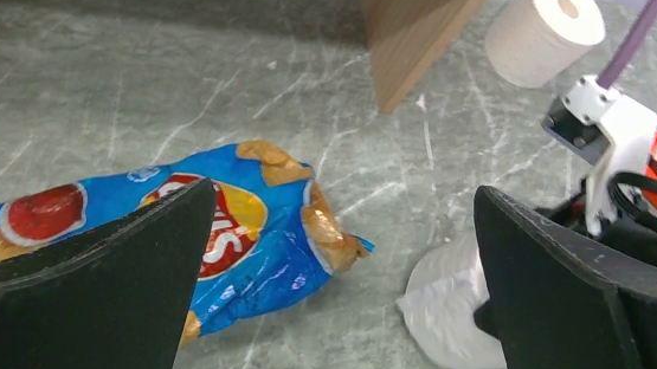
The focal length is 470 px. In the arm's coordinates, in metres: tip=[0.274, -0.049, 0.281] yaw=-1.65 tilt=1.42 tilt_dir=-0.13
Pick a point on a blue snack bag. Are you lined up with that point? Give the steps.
Blue snack bag: pixel (276, 245)
Going straight down, the gripper lands at: (247, 299)
Gap right in the image ≈ 0.014 m
Gap up in the image ≈ 0.036 m
Image right, in the arm's axes = (cos(yaw), sin(yaw)) = (cos(-1.65), sin(-1.65)) = (-0.079, -0.997)
Image up, in the arm's axes = (-sin(yaw), cos(yaw)) = (0.997, -0.079)
Move = gap right × image right + gap up × image up = 0.014 × (-0.079, -0.997) + 0.036 × (0.997, -0.079) = (0.035, -0.017) m
Target = tip + move = (0.274, -0.049) + (0.035, -0.017) = (0.309, -0.066) m
Distance to move = √(0.035² + (-0.017)²) = 0.039 m
Lined up (within 0.02 m)? 0.039 ≥ 0.02, so no
